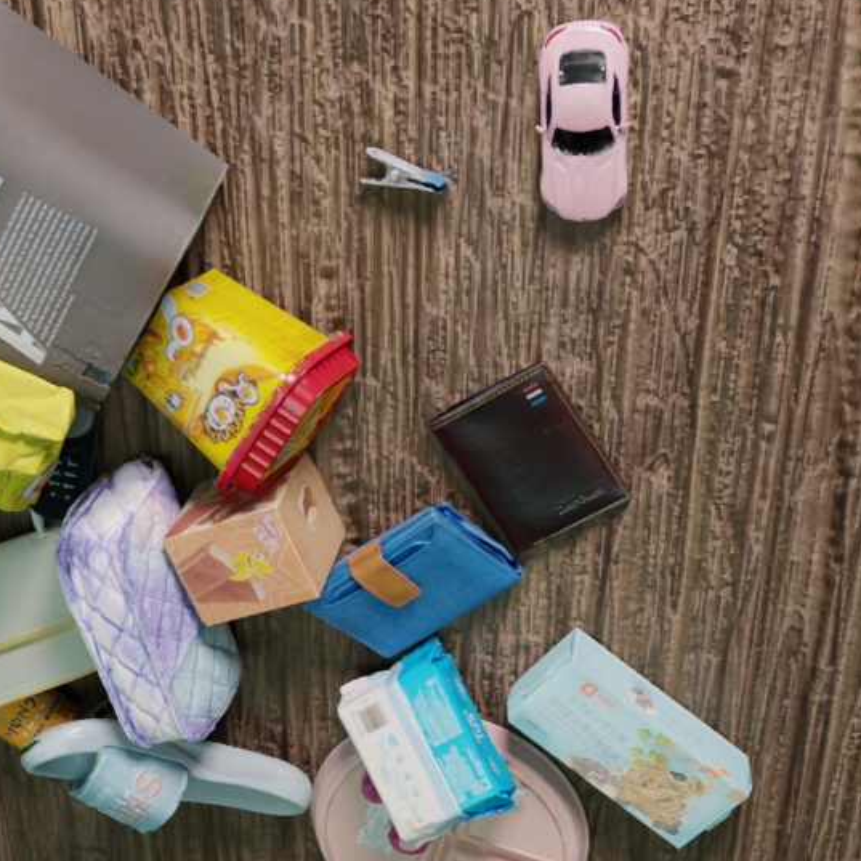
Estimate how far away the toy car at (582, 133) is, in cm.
89.4
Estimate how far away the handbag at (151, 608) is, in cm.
109.5
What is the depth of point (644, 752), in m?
1.069
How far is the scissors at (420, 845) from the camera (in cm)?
115.4
